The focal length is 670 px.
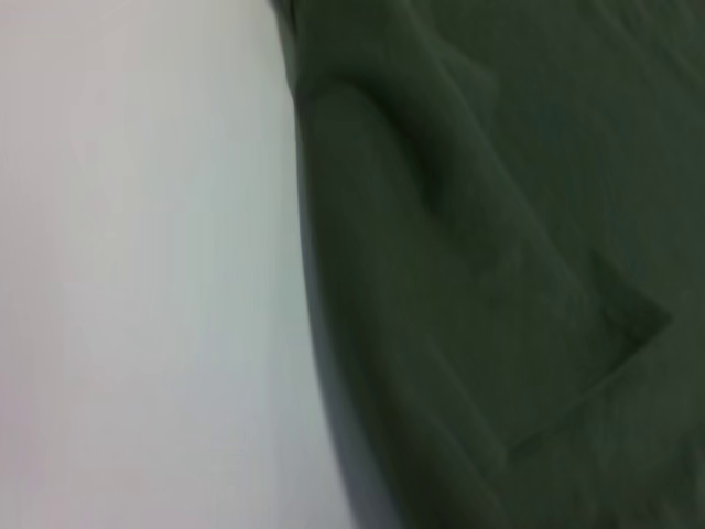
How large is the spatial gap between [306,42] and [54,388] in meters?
0.139

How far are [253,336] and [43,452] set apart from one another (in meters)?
0.061

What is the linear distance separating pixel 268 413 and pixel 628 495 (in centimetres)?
15.1

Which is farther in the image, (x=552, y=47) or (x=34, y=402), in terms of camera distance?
(x=552, y=47)

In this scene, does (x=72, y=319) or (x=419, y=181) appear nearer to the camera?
(x=72, y=319)

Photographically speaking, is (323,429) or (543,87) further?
(543,87)

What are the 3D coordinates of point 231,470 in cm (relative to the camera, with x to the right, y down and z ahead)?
(-3.0, 5.3, 17.7)

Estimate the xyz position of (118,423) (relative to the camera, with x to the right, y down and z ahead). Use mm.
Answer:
(-55, 38, 166)

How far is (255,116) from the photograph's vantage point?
0.716 ft

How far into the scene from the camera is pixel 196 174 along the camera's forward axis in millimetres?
200

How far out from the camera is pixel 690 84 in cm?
40.1

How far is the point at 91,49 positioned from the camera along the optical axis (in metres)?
0.194

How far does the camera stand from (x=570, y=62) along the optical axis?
33.2 cm

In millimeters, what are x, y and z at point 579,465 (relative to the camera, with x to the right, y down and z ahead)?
(85, 71, 244)

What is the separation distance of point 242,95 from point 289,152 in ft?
0.077

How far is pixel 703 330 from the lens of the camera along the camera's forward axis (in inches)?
12.57

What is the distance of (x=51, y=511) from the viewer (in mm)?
152

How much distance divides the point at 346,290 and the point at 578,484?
0.368 ft

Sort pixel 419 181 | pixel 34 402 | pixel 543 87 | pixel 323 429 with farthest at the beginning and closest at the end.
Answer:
pixel 543 87
pixel 419 181
pixel 323 429
pixel 34 402

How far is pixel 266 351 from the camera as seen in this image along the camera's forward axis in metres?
0.193

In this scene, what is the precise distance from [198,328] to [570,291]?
6.19 inches

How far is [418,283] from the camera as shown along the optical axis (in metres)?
0.227

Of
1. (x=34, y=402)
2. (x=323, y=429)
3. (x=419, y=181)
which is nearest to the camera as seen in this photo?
(x=34, y=402)
